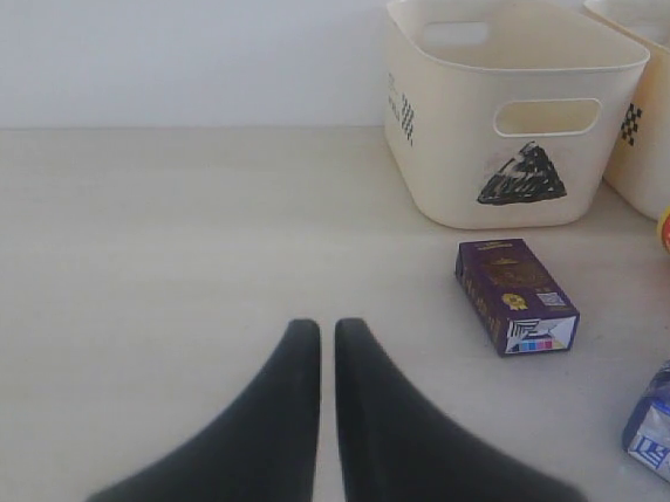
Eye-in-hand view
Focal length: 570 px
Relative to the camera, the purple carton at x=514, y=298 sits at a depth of 370 mm.
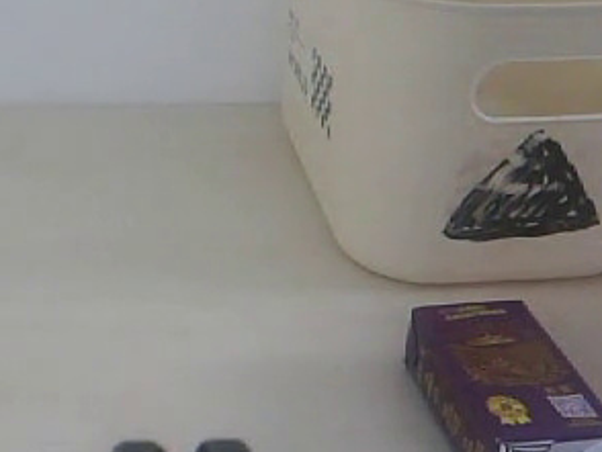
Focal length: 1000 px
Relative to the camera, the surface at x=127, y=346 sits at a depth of 442 mm.
